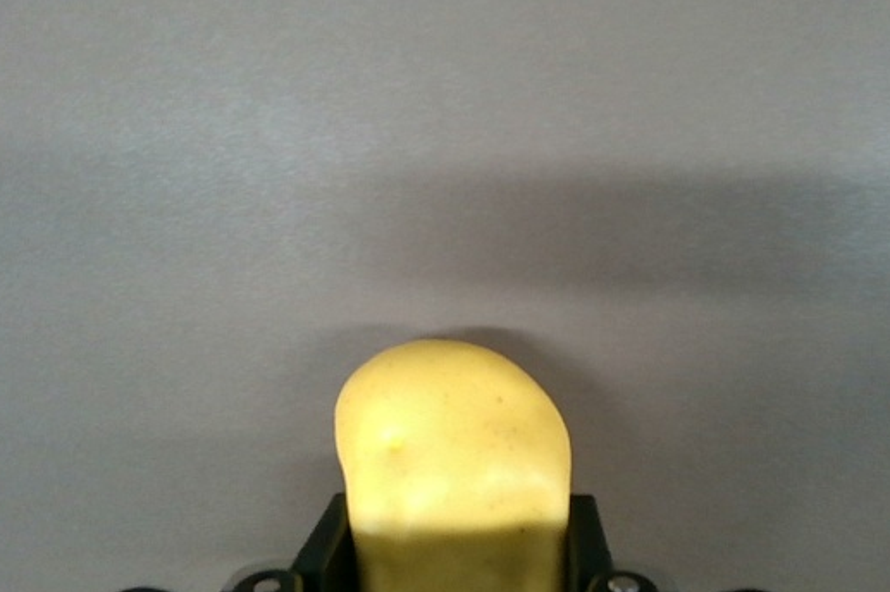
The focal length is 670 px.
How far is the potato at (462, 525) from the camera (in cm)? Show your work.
True span ≈ 4.5 cm
Edges: (352, 525), (565, 525)
Span in the image = 565 − 352 = 213 px
Depth = focal length × true span / span in the image = 670 × 4.5 / 213 = 14.2 cm
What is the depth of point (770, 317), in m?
0.168
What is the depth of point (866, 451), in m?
0.173
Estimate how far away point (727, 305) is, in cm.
16.7
